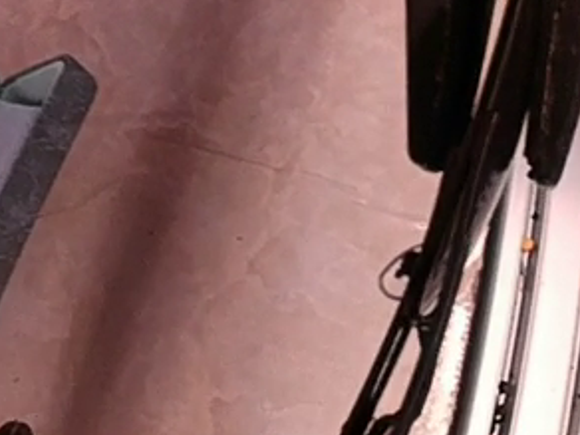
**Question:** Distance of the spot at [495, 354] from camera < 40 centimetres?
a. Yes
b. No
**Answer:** a

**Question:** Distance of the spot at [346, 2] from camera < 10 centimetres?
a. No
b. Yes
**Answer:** a

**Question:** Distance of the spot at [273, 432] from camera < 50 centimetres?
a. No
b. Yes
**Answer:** b

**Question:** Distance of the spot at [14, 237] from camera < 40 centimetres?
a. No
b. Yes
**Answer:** b

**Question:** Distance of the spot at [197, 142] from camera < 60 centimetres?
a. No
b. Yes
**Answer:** b

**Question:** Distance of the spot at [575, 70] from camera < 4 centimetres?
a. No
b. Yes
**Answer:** a

